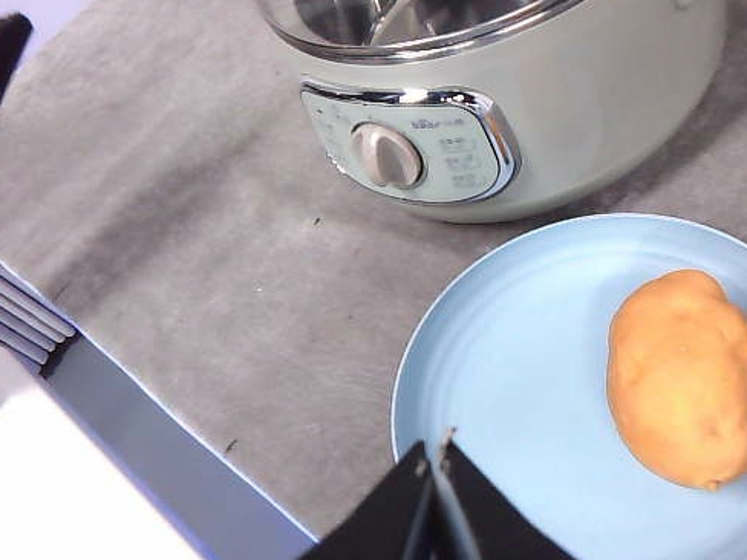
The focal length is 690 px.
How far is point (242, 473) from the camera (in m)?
0.38
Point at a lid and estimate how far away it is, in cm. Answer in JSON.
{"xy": [424, 20], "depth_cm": 45.7}
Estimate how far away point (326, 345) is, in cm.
40.9
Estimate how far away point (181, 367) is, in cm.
43.8
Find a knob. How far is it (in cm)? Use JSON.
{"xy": [389, 158], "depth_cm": 34.6}
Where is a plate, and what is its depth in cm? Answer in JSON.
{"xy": [502, 366], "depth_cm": 35.9}
